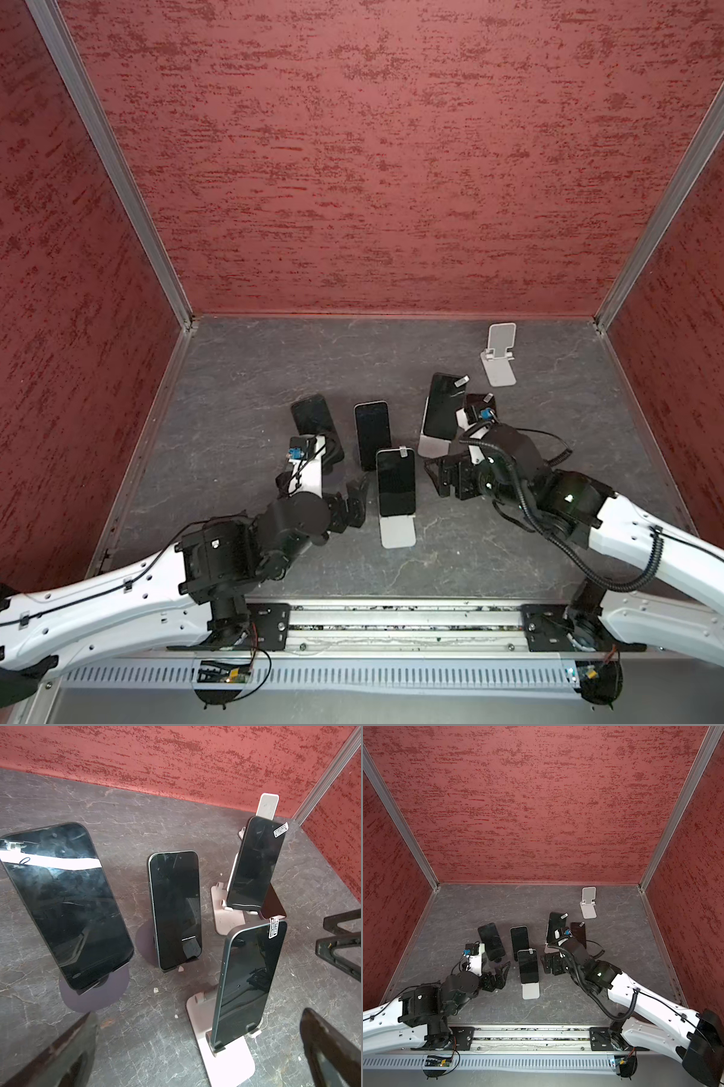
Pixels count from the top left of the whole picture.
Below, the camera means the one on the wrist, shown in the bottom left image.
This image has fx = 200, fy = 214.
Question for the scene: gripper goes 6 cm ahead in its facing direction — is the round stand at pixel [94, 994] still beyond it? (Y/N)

Y.

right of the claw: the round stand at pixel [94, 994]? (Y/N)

N.

